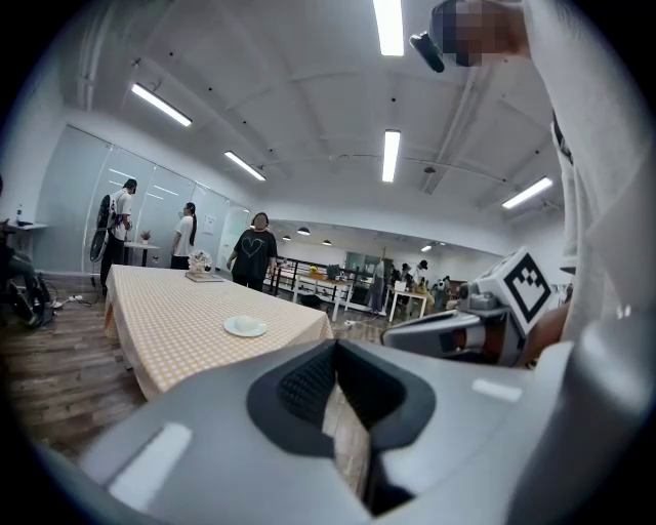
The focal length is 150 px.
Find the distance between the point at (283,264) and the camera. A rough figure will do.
It's roughly 378 centimetres from the lens.
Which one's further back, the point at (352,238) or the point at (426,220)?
The point at (352,238) is more distant.
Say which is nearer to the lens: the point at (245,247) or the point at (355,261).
Going with the point at (245,247).
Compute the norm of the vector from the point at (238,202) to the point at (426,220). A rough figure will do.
I get 537 centimetres.
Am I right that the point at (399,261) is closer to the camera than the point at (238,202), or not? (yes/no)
no
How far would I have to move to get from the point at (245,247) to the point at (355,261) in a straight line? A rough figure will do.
413 centimetres or so.
